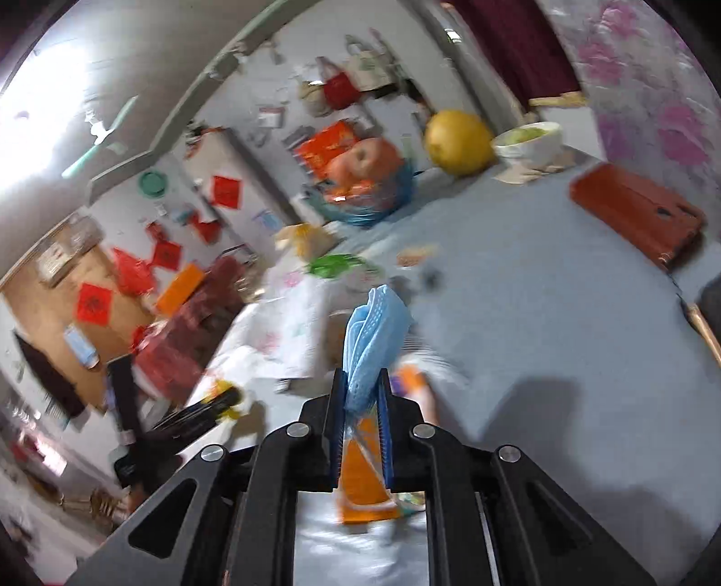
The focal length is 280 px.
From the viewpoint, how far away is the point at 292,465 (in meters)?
0.065

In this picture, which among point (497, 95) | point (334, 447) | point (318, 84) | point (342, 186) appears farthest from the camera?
point (318, 84)

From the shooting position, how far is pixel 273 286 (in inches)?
9.88

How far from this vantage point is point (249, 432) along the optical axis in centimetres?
24.5

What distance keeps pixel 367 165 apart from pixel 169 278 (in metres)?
2.650

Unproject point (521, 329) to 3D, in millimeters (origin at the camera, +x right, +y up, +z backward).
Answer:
(107, -23, -163)

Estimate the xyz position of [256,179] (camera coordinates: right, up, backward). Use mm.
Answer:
(-956, 1052, -2297)

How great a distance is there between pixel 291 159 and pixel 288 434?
2.670 meters

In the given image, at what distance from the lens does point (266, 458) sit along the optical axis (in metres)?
0.063

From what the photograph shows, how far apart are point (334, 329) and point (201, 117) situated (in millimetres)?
3081

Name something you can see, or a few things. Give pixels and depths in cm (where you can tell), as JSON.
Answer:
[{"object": "folded blue face mask", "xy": [372, 334], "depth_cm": 12.5}, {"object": "red phone case", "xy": [637, 216]}, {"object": "orange packet", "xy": [363, 470], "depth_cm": 13.1}]

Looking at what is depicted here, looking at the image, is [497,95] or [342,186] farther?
[497,95]

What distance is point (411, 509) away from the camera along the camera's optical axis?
110 millimetres

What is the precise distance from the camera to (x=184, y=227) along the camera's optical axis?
2558 millimetres

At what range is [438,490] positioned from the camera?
2.06 inches

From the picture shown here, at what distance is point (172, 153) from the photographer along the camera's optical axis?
2341mm

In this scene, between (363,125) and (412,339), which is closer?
(412,339)

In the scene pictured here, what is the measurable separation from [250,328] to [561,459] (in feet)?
0.833
